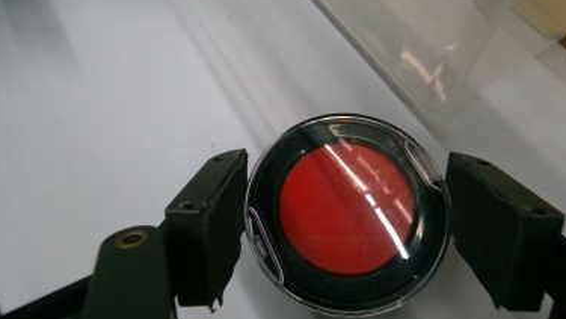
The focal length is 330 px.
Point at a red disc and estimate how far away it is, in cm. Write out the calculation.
Location: (346, 207)
Edge pixels: (279, 208), (412, 208)
Size in pixels = 412 - 279 = 133 px
Physical size ~ 3.5 cm
Distance from the camera = focal length * physical size / size in pixels = 330 * 3.5 / 133 = 8.7 cm
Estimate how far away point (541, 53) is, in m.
0.155
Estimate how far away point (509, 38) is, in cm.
15.9
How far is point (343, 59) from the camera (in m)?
0.157
